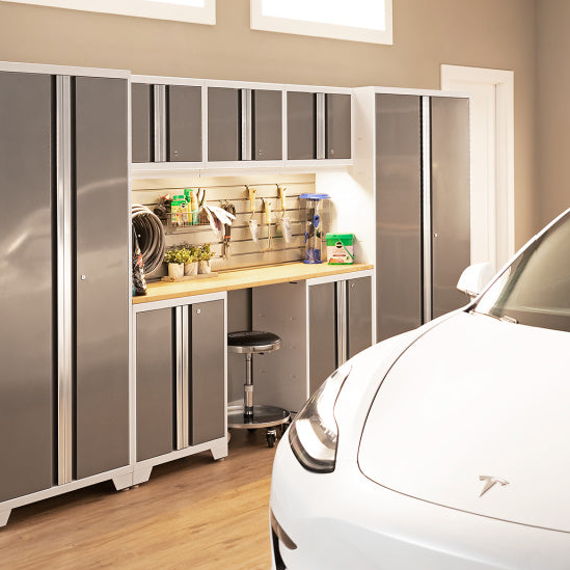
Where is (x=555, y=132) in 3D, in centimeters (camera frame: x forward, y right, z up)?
(702, 204, 115)

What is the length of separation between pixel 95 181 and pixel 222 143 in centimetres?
90

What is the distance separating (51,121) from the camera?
3.50 metres

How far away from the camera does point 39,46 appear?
13.2 ft

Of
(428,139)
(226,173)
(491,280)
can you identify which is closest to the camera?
(491,280)

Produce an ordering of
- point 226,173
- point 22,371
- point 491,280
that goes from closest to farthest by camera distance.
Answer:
1. point 491,280
2. point 22,371
3. point 226,173

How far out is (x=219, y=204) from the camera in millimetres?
4853

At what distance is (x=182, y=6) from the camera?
4.59 m

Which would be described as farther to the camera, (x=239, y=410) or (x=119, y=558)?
(x=239, y=410)

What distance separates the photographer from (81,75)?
11.8ft

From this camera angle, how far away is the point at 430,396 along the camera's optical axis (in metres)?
2.10

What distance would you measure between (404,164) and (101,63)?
1.78 m

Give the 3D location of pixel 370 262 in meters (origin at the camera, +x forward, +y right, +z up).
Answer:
(5.04, 0.46, 0.12)

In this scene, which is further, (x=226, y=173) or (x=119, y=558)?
(x=226, y=173)

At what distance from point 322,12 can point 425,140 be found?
977mm

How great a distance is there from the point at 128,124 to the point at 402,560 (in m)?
2.50

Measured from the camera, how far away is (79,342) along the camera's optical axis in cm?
364

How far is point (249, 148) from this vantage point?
4534 millimetres

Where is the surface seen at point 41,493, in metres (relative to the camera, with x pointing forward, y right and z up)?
(3.57, -0.94, -0.80)

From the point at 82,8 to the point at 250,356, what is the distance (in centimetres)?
182

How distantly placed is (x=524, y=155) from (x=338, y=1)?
2223 millimetres

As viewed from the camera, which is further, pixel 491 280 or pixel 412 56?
pixel 412 56

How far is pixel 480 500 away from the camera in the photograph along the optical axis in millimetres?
1758
